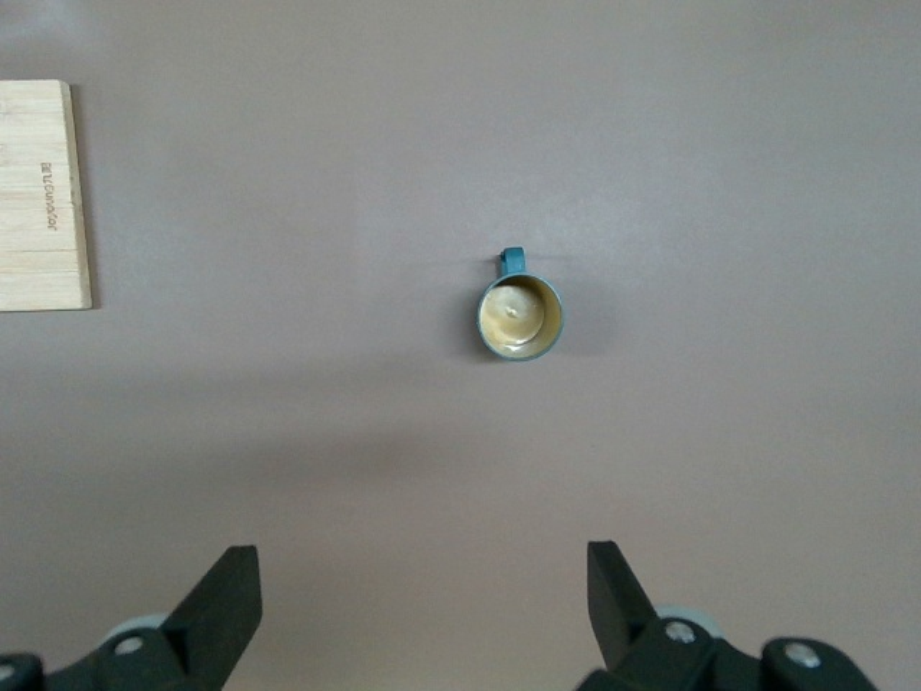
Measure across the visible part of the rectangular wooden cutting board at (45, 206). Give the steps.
Physical span ≈ 23.5 cm
Edges: (45, 81), (45, 308)
Span in pixels = 308 - 81 = 227 px
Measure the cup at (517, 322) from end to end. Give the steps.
Physical span ≈ 9.4 cm
Edges: (502, 358), (538, 276)
Span in pixels = √((538 - 502)² + (358 - 276)²) = 90 px
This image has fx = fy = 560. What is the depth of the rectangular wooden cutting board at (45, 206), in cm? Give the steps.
Distance = focal length · physical span / span in pixels = 560 · 23.5 / 227 = 58.0 cm
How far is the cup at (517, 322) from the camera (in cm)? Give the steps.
Distance = focal length · physical span / span in pixels = 560 · 9.4 / 90 = 58.5 cm
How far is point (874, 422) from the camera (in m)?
0.626
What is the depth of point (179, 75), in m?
0.586
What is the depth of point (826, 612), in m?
0.653
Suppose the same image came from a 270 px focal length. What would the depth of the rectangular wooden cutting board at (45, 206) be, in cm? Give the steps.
Distance = focal length · physical span / span in pixels = 270 · 23.5 / 227 = 28.0 cm
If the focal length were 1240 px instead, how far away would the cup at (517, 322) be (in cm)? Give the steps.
Distance = focal length · physical span / span in pixels = 1240 · 9.4 / 90 = 129.5 cm
